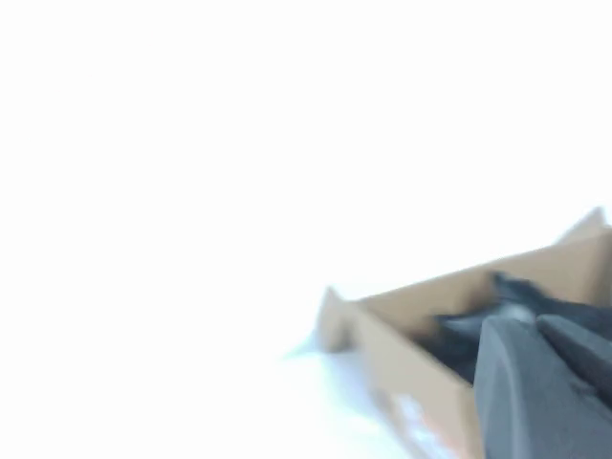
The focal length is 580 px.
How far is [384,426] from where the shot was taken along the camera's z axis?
0.558 metres

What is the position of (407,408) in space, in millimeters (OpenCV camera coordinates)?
(94, 148, 519)

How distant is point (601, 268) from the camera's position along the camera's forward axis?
647 mm

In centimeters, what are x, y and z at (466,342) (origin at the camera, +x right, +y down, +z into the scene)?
(15.7, 9.7, 56.1)

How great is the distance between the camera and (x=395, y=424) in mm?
552

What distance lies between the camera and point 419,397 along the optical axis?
489 millimetres

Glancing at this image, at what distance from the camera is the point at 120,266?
2.068 feet

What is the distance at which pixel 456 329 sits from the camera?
0.564 metres

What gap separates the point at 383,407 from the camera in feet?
1.876

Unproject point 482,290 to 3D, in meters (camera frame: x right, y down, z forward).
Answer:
(0.185, 0.049, 0.600)

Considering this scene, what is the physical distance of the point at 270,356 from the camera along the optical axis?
717 millimetres

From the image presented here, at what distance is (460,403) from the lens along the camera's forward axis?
421mm
